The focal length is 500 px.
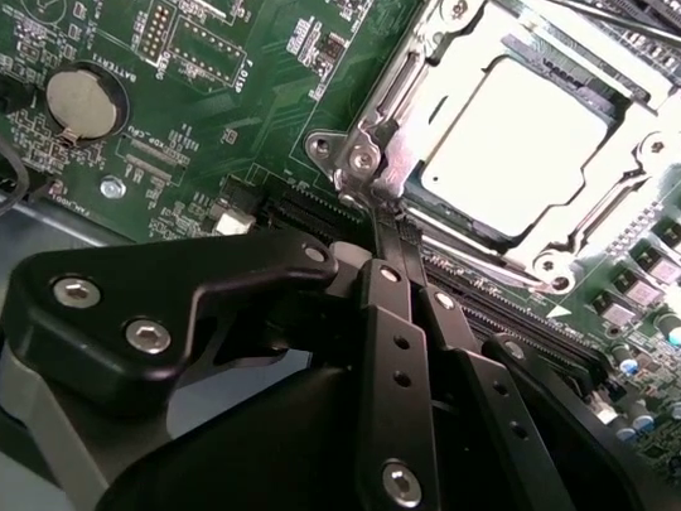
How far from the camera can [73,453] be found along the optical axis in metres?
0.07

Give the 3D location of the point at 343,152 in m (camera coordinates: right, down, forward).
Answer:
(0.001, -0.030, 0.148)

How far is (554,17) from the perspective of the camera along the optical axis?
0.13 metres

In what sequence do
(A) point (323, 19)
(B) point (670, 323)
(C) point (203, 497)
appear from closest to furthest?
(C) point (203, 497)
(A) point (323, 19)
(B) point (670, 323)

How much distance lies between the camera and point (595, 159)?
14.2 centimetres

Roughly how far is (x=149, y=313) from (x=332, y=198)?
0.302ft

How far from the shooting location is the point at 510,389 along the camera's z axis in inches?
3.80

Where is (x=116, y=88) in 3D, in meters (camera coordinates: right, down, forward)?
(-0.064, -0.048, 0.145)

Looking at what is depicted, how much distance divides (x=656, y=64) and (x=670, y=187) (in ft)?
0.13

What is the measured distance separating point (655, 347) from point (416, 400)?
14.6 centimetres

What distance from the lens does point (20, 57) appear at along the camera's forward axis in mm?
144

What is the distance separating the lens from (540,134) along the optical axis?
0.456 ft

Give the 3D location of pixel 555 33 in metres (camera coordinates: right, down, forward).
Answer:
(0.057, -0.058, 0.131)

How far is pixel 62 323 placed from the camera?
0.07m

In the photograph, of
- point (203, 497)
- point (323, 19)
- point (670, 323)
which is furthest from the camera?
point (670, 323)

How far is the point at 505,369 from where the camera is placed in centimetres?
10.4

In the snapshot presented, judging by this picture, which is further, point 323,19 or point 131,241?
point 131,241

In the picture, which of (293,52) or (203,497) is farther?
(293,52)

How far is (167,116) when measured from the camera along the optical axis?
5.92 inches

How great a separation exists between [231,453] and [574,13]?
132 mm

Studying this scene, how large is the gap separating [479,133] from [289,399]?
3.71 inches

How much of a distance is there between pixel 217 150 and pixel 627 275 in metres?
0.14
